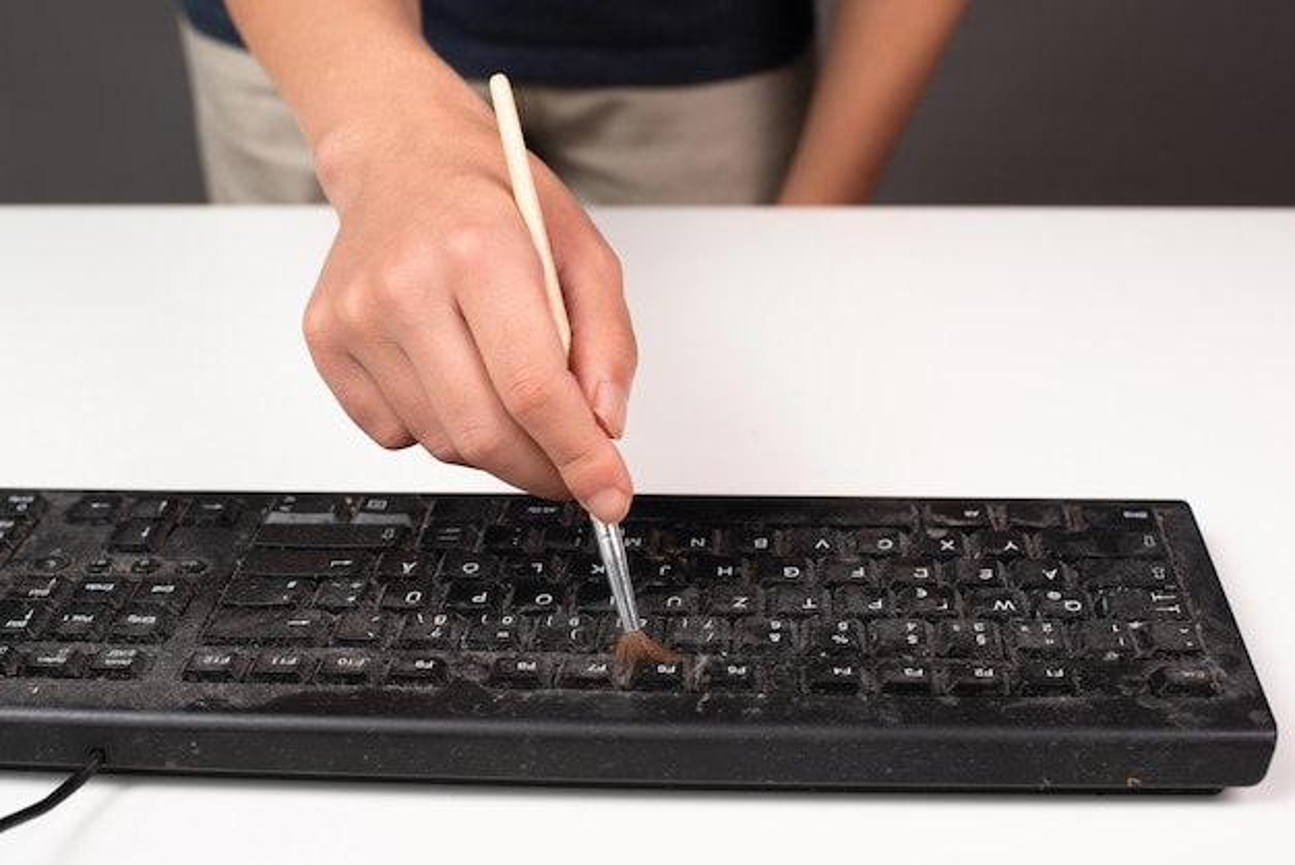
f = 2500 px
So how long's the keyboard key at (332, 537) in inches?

1.9

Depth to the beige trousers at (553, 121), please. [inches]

53.1

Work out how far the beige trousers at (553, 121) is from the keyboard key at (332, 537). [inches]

22.8

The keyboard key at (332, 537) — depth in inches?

31.9

